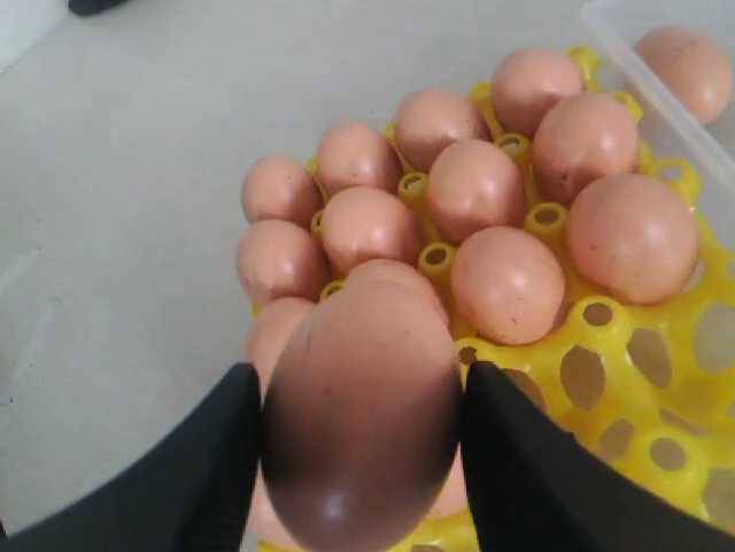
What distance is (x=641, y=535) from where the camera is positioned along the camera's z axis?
64 millimetres

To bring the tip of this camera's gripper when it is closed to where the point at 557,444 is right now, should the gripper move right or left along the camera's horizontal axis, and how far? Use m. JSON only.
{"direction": "right", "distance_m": 0.030}

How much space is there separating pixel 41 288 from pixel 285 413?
39.8 centimetres

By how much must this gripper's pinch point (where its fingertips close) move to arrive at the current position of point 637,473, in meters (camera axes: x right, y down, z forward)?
(0.082, 0.034, 0.050)

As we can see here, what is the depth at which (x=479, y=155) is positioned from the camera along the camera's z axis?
9.12 inches

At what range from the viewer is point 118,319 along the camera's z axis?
0.374 m

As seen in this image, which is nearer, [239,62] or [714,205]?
[714,205]

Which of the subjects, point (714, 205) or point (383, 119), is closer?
point (714, 205)

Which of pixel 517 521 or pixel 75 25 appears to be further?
pixel 75 25

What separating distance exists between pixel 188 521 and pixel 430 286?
15.5 centimetres

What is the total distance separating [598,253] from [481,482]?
0.118 m

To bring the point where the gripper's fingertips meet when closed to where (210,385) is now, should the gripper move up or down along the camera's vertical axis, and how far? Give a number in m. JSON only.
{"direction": "down", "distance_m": 0.041}

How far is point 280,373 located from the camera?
0.359ft

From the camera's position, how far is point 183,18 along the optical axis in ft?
2.029

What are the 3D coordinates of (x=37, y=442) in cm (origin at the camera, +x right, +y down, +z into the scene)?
(-19.5, 11.2, 33.9)

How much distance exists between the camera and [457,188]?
0.230m

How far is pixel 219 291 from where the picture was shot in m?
0.352

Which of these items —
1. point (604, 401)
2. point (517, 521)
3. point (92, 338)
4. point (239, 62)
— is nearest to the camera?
point (517, 521)

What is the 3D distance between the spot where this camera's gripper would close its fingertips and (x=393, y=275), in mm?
99

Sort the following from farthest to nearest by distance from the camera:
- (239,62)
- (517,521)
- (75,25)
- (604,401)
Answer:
(75,25)
(239,62)
(604,401)
(517,521)

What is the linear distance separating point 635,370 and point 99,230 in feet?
1.291

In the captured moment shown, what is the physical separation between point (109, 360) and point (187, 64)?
0.316 meters

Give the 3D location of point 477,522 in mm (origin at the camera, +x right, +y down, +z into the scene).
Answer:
(21, 52, 109)

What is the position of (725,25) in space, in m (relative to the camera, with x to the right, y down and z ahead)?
(0.201, -0.127, 0.319)

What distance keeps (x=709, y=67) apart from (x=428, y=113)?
12.4 centimetres

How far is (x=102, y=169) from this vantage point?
0.497 m

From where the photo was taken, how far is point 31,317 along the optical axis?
41.2 centimetres
